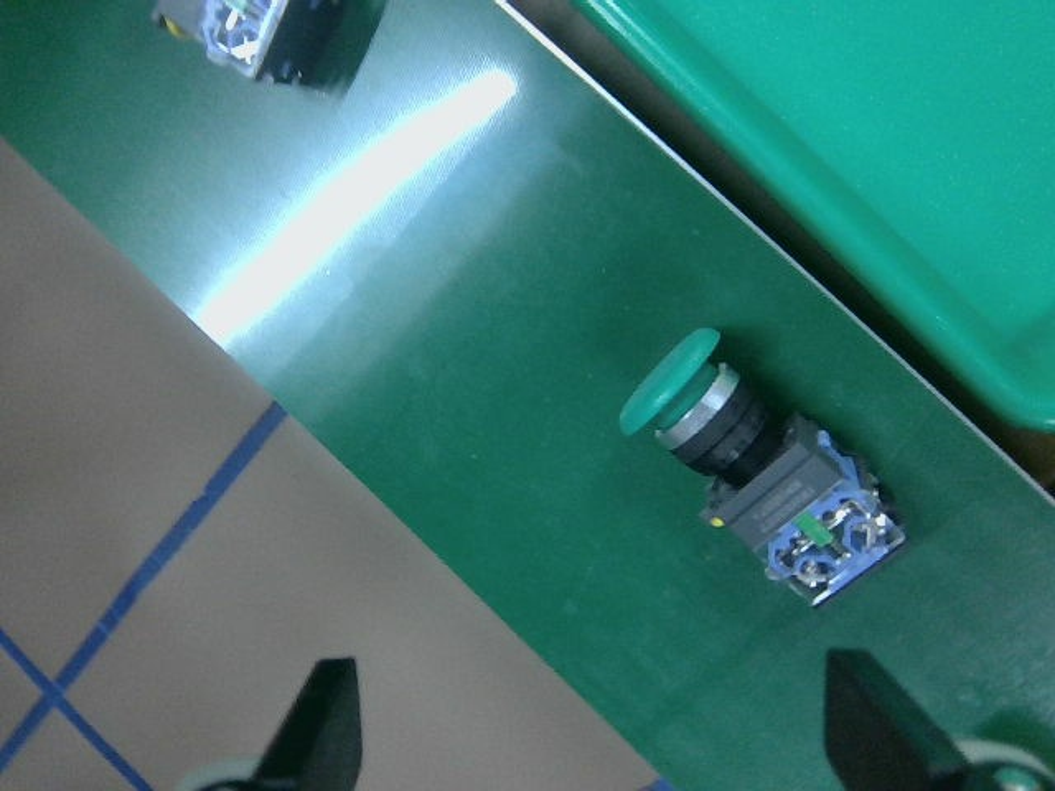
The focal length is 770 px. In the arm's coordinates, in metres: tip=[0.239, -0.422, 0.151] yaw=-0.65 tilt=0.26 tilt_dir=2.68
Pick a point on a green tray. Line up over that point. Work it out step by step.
Green tray: at (895, 122)
Spot straight below the gripper: (637, 533)
Error right in the image ≈ 0.081 m
Error up in the image ≈ 0.130 m
Image right, in the arm's axes = (cos(yaw), sin(yaw)) = (cos(-0.65), sin(-0.65)) = (0.796, -0.605)
Image up, in the arm's axes = (-sin(yaw), cos(yaw)) = (0.605, 0.796)
Move = error right · image right + error up · image up = 0.081 · (0.796, -0.605) + 0.130 · (0.605, 0.796) = (0.143, 0.054) m
New position = tip + move = (0.239, -0.422) + (0.143, 0.054) = (0.382, -0.368) m
Length of the move = √(0.143² + 0.054²) = 0.153 m
Lined up already (within 0.02 m)? 0.153 ≥ 0.02, so no
